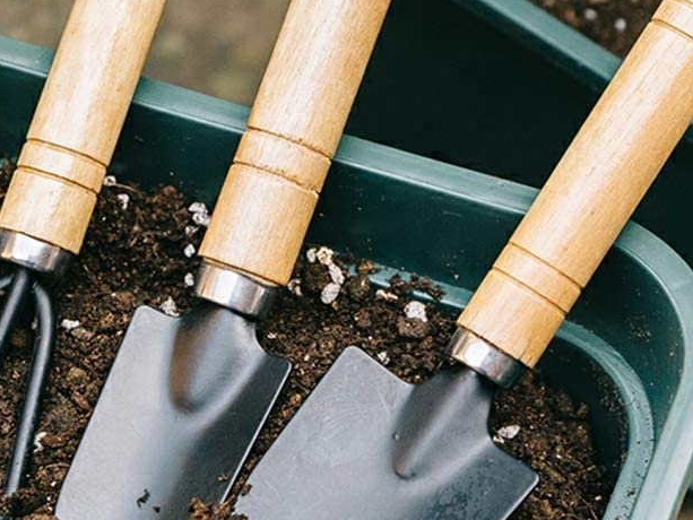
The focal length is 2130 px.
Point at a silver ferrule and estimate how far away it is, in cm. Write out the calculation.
Position in the image: (234, 291)
Opposite edges: (196, 276), (273, 304)
Size in the image = √((273 − 196)² + (304 − 276)²) = 82 px
True size ≈ 1.8 cm
Depth = focal length × true size / size in the image = 2130 × 1.8 / 82 = 46.8 cm
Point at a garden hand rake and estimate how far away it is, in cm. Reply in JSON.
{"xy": [72, 131], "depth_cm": 45.9}
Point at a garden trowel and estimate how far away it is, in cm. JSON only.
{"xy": [252, 221], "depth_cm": 45.5}
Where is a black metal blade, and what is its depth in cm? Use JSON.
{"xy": [386, 484], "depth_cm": 45.3}
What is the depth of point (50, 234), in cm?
45.8
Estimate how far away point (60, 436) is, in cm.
45.8
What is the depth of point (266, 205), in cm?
45.5
